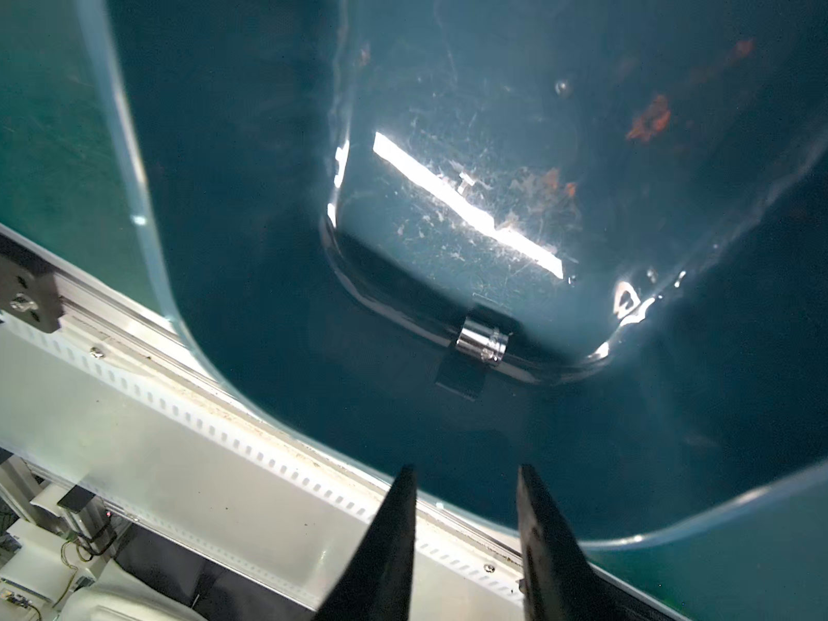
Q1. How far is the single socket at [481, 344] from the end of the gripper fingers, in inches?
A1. 2.6 inches.

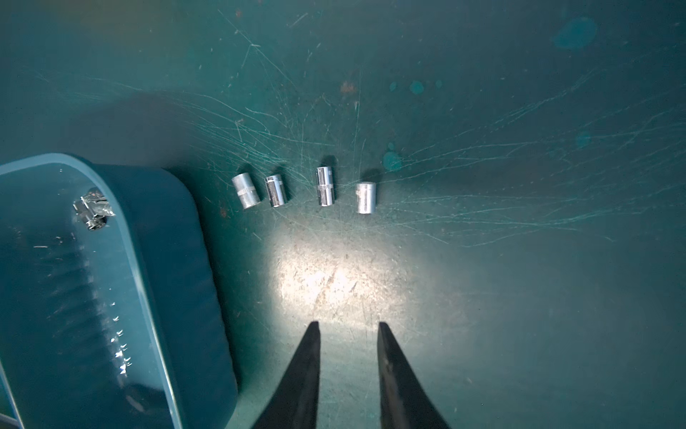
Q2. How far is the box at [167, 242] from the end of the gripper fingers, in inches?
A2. 5.3 inches.

